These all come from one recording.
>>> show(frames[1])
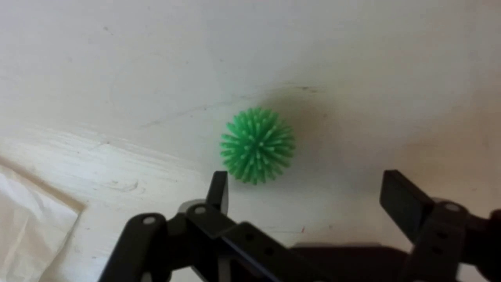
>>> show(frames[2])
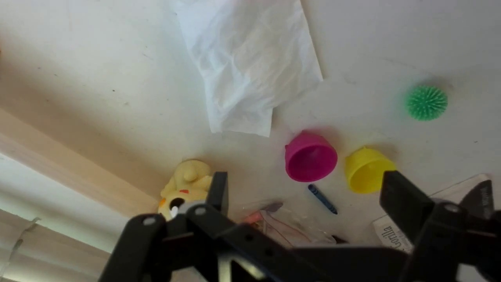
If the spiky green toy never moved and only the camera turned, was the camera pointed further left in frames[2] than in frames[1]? yes
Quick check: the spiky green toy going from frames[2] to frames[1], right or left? left
